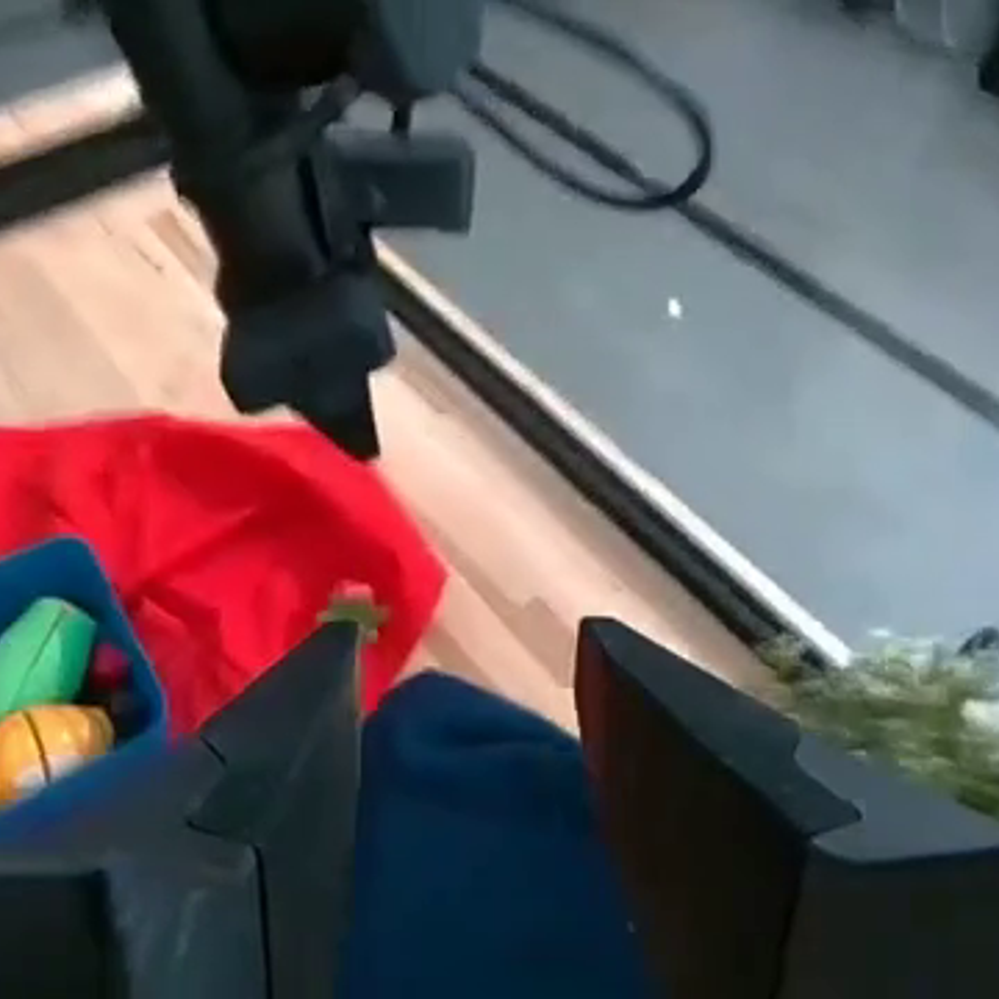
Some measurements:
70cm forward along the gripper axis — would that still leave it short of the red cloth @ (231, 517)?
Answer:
nope
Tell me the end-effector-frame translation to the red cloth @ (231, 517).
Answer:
110mm to the left, 143mm down and 406mm forward
